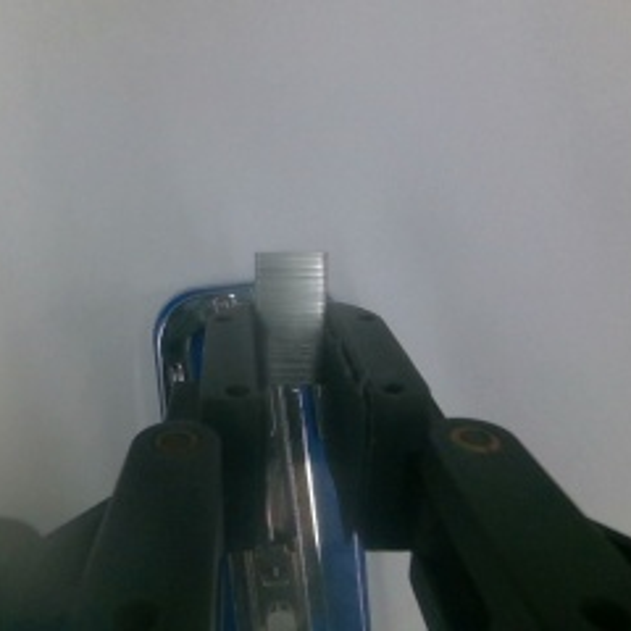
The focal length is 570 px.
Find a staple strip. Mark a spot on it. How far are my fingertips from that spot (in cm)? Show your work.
Where the fingertips would meet: pixel (283, 348), depth ≈ 11.2 cm
Staple strip: pixel (293, 314), depth ≈ 10.0 cm
Forward = object depth - fingertip depth = 10.0 - 11.2 = -1.2 cm
Right of the fingertips ≈ 0.1 cm
Down from the fingertips ≈ -0.7 cm
Distance = √(forward² + right² + down²) = √((-1.2)² + 0.1² + (-0.7)²) = 1.4 cm
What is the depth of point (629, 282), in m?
0.180
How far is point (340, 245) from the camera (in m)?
0.184
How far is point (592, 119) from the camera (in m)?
0.185
